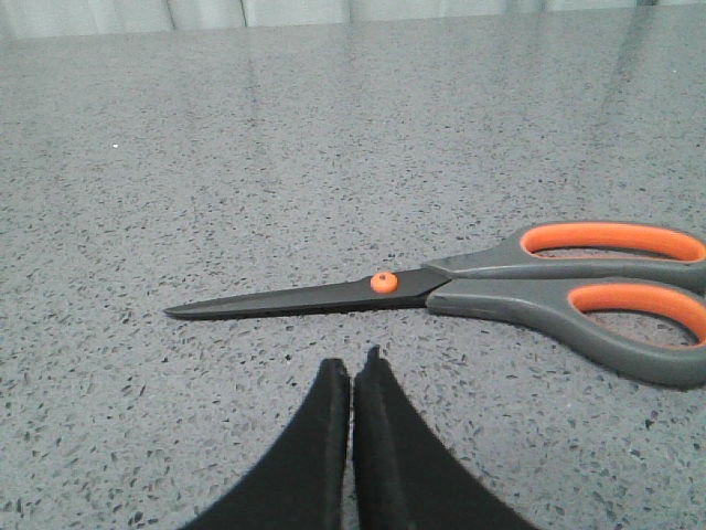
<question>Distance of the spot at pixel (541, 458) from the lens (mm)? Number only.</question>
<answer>147</answer>
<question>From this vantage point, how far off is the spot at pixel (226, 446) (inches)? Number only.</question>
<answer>6.1</answer>
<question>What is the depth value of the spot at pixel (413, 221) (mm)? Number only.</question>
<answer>247</answer>
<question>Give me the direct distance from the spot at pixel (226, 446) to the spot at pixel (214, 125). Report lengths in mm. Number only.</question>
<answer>247</answer>
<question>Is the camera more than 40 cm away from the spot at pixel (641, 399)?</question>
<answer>No</answer>
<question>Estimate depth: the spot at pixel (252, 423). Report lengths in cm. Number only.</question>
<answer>16.1</answer>
